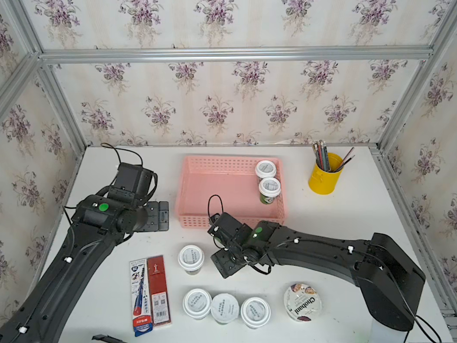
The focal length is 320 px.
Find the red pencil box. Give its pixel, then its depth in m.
(160, 301), 0.843 m
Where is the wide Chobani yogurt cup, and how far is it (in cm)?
(303, 302), 80.8 cm
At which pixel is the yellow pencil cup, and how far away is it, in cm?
(320, 181), 103.0 cm
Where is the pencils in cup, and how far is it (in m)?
(322, 153), 1.010 m
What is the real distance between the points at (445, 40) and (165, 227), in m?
0.955
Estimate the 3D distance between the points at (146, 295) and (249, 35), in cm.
80.4
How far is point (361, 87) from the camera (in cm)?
109.0
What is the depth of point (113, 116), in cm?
116.3
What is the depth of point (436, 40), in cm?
93.9
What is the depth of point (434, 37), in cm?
94.4
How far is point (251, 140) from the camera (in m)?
1.259
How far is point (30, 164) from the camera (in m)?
0.950
